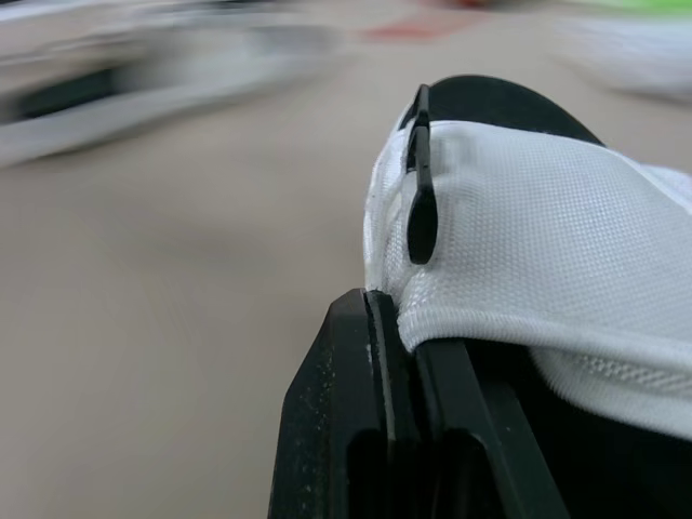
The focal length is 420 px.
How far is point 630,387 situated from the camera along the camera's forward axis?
2.47 inches

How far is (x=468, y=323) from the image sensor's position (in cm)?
6.3

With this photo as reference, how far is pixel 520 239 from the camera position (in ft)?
0.248

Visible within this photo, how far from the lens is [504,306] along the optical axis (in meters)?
0.066

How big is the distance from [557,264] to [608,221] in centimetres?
1.7

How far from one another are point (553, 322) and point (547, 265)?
0.011 metres

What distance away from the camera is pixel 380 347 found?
6.3 cm

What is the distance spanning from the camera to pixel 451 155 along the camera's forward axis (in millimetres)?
101

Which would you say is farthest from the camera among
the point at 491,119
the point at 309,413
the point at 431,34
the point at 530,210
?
the point at 431,34

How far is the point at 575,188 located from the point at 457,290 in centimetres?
4.1

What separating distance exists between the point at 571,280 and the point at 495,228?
15mm

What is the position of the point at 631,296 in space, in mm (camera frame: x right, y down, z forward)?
(46, 6, 68)

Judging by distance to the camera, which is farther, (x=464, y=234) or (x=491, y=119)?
(x=491, y=119)

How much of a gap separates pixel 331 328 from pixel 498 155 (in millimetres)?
63

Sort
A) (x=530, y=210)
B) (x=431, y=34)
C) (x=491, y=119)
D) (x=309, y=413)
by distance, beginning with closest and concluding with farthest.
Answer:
(x=309, y=413) → (x=530, y=210) → (x=491, y=119) → (x=431, y=34)

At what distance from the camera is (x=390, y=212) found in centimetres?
8.5

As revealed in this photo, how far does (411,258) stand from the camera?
0.237 ft

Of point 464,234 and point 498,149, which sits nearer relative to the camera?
point 464,234

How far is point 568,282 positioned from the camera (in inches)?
2.75

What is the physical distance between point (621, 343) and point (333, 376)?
0.043 metres

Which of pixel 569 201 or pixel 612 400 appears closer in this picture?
pixel 612 400

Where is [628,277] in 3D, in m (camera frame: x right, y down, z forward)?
(0.047, 0.002, 0.071)

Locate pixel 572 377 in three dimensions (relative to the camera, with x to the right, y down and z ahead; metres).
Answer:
(0.035, 0.018, 0.067)
